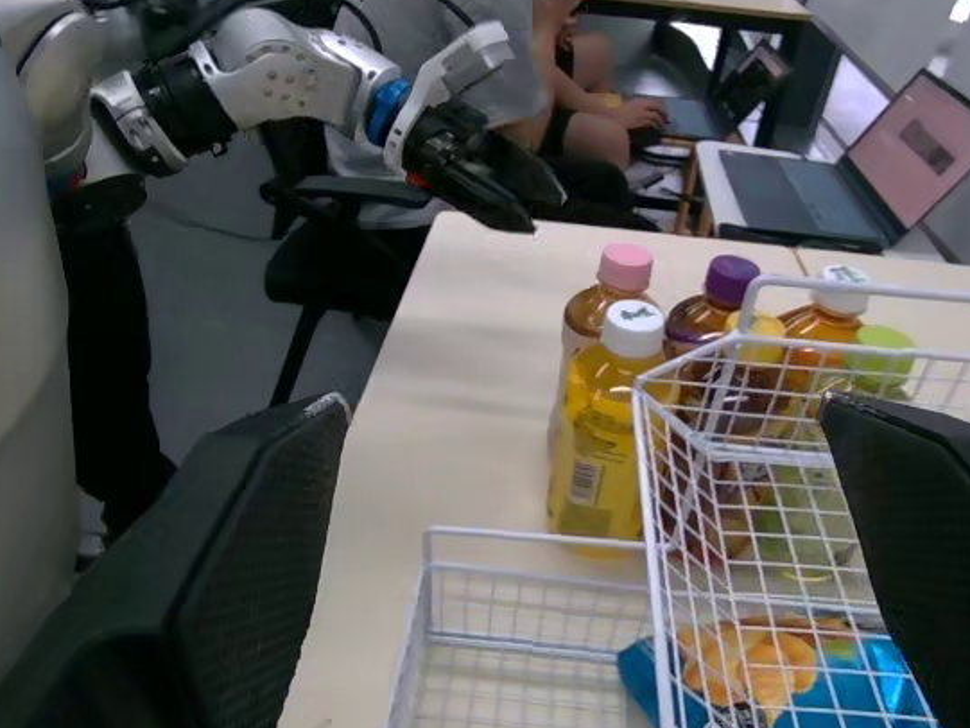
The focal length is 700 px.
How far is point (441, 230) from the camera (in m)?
0.732
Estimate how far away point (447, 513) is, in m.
0.434
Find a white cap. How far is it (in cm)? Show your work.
Pixel: (633, 323)
Endpoints: (603, 326), (662, 331)
Size in pixels = √((662 − 603)² + (331 − 326)²) = 59 px
Real size ≈ 3.0 cm
Distance from the camera = focal length × real size / size in pixels = 700 × 3.0 / 59 = 35.6 cm
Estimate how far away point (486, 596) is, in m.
0.387
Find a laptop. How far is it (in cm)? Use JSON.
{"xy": [857, 203], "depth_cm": 108.6}
